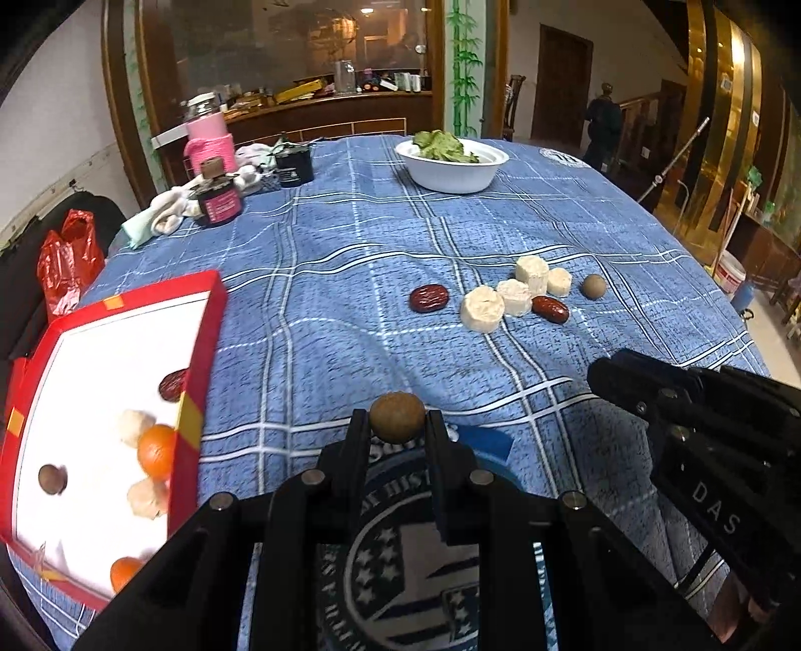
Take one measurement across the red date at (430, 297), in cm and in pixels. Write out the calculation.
True span ≈ 2.8 cm
Edge pixels: (409, 301), (448, 295)
Apparent span = √((448 − 409)² + (301 − 295)²) = 39 px
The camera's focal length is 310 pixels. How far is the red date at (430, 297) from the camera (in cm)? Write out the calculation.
Depth = focal length × true span ÷ apparent span = 310 × 2.8 ÷ 39 = 22.3 cm
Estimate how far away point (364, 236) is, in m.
0.281
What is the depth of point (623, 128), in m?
1.779
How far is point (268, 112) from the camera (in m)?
0.851
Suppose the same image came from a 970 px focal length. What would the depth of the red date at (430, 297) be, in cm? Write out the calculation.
Depth = focal length × true span ÷ apparent span = 970 × 2.8 ÷ 39 = 69.6 cm
